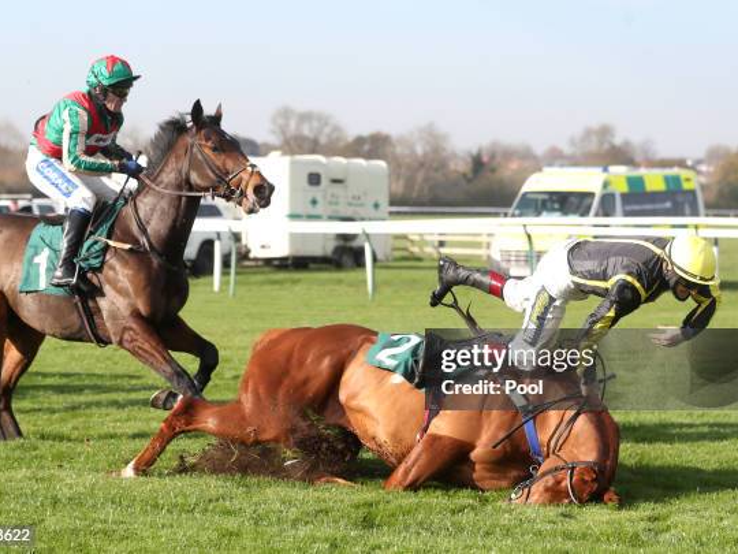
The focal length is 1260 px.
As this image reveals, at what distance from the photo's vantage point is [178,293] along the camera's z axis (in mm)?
7558

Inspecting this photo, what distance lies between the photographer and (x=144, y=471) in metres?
6.32

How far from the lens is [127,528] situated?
516cm

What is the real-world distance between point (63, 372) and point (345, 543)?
7.27m

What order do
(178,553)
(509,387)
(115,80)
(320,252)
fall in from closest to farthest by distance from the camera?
(178,553) → (509,387) → (115,80) → (320,252)

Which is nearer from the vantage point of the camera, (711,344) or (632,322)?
(711,344)

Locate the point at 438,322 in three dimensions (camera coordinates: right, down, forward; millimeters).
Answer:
(883, 577, 16093)

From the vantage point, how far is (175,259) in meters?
7.63

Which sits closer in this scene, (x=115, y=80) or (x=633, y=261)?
(x=633, y=261)

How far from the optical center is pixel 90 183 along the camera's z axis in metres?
8.01

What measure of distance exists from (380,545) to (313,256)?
965 inches

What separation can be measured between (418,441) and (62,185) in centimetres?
326

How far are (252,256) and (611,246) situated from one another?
2368 centimetres

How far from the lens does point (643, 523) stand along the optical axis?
5.39m

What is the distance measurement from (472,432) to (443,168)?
66887mm

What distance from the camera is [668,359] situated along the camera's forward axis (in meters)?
6.56

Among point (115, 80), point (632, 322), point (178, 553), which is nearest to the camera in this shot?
point (178, 553)

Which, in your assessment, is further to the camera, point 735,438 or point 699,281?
point 735,438

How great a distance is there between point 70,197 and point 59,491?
8.29ft

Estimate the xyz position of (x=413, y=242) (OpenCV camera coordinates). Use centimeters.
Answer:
(129, -100, 3665)

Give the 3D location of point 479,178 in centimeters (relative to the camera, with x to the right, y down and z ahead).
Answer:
(599, -536, 6860)

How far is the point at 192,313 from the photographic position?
1787cm

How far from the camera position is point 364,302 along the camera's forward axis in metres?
19.7
